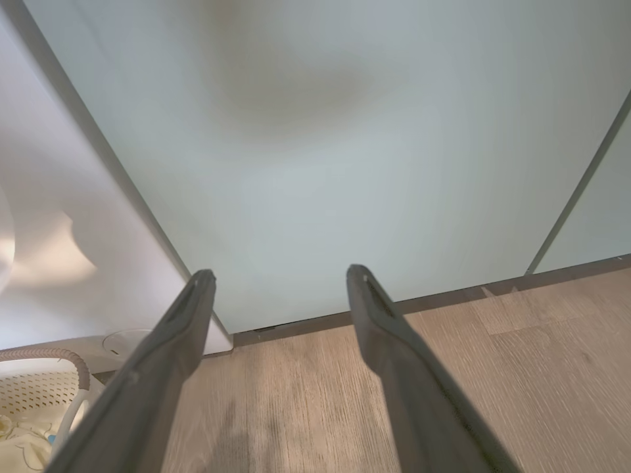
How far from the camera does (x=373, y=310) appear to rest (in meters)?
0.087

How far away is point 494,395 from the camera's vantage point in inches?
17.59

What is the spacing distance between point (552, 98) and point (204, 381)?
1.749 feet

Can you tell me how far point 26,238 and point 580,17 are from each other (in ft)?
1.518

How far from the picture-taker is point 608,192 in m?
0.373

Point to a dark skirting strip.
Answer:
(454, 294)

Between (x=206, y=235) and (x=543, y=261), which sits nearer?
(x=206, y=235)

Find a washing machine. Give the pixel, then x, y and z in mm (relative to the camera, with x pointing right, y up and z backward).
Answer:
[27, 217], at (-239, 16, -240)

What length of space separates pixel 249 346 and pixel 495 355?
14.39 inches

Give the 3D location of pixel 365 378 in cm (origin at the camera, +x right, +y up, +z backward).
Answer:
(7.1, -20.4, -47.3)

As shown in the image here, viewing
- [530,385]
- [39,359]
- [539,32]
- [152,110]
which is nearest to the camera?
[152,110]

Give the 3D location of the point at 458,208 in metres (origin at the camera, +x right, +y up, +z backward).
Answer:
(0.143, 0.028, -0.340)

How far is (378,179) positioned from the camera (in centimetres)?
29.0

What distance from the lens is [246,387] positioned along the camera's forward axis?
47.0 centimetres

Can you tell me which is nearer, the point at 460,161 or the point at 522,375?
the point at 460,161

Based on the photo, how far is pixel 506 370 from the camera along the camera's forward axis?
46.8cm

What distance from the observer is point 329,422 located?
17.08 inches

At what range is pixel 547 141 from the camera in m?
0.300

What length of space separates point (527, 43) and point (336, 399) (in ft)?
1.445
